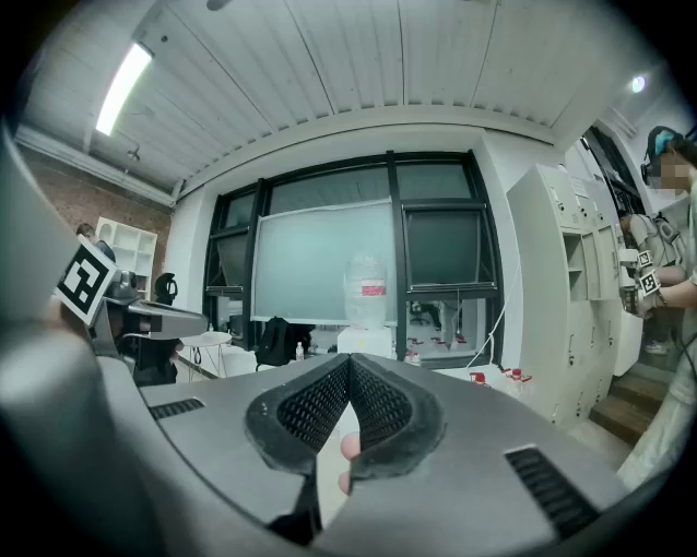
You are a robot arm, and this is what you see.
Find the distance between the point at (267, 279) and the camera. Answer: 1.83 m
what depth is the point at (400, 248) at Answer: 1.43 m
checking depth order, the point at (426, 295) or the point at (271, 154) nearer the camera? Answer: The point at (426, 295)
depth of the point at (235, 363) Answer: 1.43 m
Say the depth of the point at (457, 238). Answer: 1.41 m
